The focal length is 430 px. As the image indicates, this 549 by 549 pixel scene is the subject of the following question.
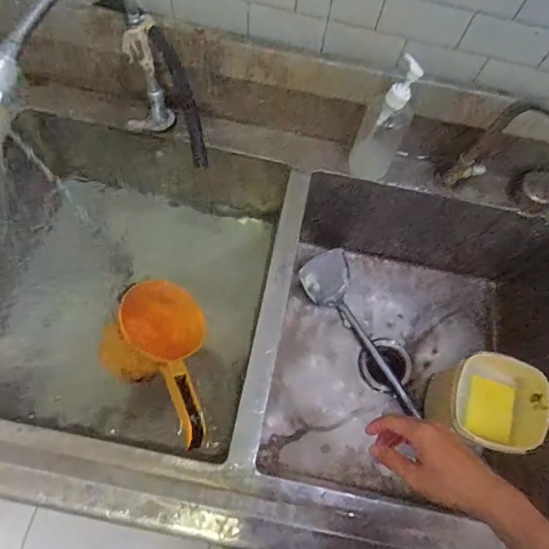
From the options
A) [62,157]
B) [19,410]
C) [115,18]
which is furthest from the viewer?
[62,157]

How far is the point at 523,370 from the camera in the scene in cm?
78.3

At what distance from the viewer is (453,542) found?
0.563 meters

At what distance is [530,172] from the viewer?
708 mm

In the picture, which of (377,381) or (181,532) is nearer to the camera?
(181,532)

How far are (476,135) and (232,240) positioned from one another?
1.475 feet

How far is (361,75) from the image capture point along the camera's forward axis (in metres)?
0.688

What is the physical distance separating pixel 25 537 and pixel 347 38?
1.509 meters

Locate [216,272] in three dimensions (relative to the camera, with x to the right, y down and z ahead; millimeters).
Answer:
(-106, -3, 794)

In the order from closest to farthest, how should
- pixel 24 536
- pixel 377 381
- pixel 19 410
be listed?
1. pixel 19 410
2. pixel 377 381
3. pixel 24 536

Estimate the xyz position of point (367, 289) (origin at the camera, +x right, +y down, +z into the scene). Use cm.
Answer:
(21.1, 3.5, 98.2)

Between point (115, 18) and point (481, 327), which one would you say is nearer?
point (115, 18)

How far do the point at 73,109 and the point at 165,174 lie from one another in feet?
0.661

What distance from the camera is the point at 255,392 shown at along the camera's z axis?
614mm

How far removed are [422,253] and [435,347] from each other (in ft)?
0.693

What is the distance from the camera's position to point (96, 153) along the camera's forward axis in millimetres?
834

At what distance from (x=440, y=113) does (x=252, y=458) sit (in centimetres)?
58.6

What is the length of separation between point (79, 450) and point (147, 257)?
1.037ft

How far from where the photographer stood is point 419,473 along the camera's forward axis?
45.2 cm

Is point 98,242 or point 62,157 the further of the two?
point 62,157

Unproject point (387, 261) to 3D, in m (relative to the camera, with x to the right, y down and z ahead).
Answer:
(0.260, -0.031, 0.994)

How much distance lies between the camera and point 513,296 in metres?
0.895

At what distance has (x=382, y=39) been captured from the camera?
657 mm
